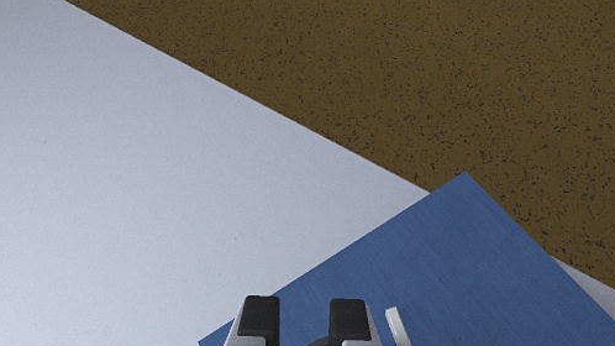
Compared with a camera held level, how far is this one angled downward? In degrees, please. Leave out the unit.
59
